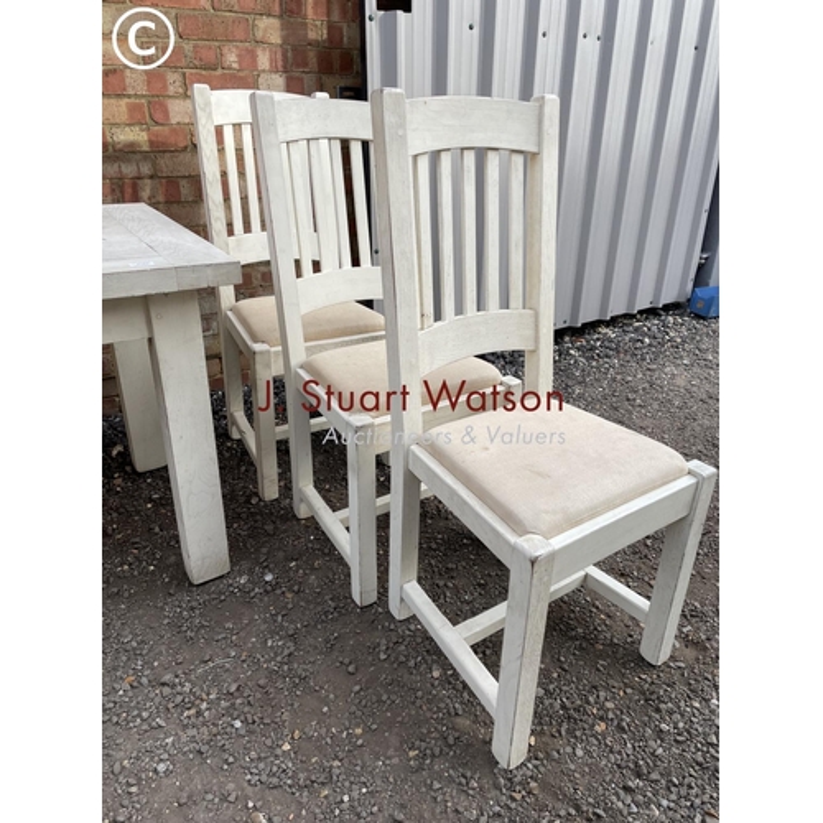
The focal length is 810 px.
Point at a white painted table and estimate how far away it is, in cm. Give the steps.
Pixel: (168, 364)
Endpoints: (139, 203), (204, 581)
Span in pixels = sqrt((204 - 139)^2 + (581 - 203)^2) = 384 px
Real span: about 75.0 cm
Distance = focal length * real span / span in pixels = 810 * 75.0 / 384 = 158.2 cm
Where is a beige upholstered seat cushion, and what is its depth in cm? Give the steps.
Pixel: (550, 466)
Endpoints: (422, 446), (685, 473)
Span in pixels = sqrt((685 - 422)^2 + (473 - 446)^2) = 264 px
Real span: about 43.6 cm
Distance = focal length * real span / span in pixels = 810 * 43.6 / 264 = 133.8 cm
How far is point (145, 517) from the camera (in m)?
1.998
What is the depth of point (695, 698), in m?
1.517
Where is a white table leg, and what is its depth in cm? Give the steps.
Pixel: (190, 433)
Endpoints: (170, 295), (206, 578)
Span in pixels = sqrt((206 - 170)^2 + (578 - 295)^2) = 285 px
Real span: about 56.7 cm
Distance = focal length * real span / span in pixels = 810 * 56.7 / 285 = 161.1 cm
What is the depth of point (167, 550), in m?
1.884
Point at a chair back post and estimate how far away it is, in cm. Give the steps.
Pixel: (397, 257)
Endpoints: (387, 89), (394, 458)
Span in pixels = sqrt((394 - 387)^2 + (458 - 89)^2) = 369 px
Real span: about 61.1 cm
Distance = focal length * real span / span in pixels = 810 * 61.1 / 369 = 134.1 cm
